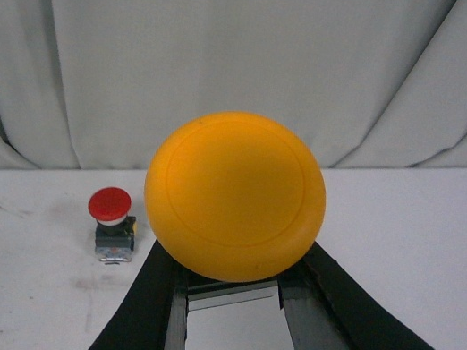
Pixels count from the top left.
Suppose someone rolled the round yellow-orange cap at (234, 189) directly at the red-capped button at (109, 202). Would it head toward the left or right of the photo?
Left.
Shifting the red-capped button at (109, 202) which way, left or right in the camera view, would widen the horizontal gap between it and the round yellow-orange cap at (234, 189)?
Left.
Pulled directly away from the camera, would the round yellow-orange cap at (234, 189) lead the way ahead of the red-capped button at (109, 202)?
No.
If the two objects were slid sideways until they lined up along the camera's line of sight, which would block the other from view, the round yellow-orange cap at (234, 189) or the red-capped button at (109, 202)?
The round yellow-orange cap.
